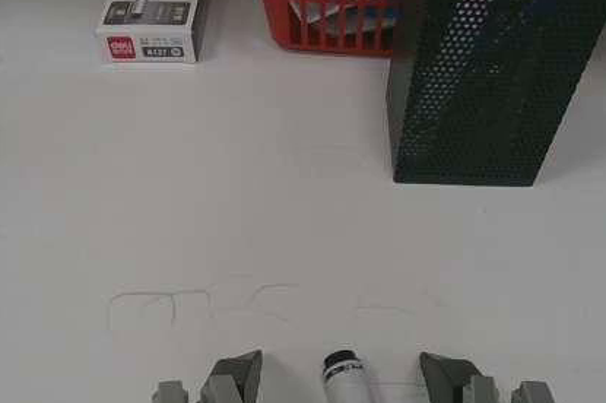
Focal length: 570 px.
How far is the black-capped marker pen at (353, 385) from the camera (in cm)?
21.5
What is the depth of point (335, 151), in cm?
30.6
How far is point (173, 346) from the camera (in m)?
0.24
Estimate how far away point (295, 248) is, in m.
0.27
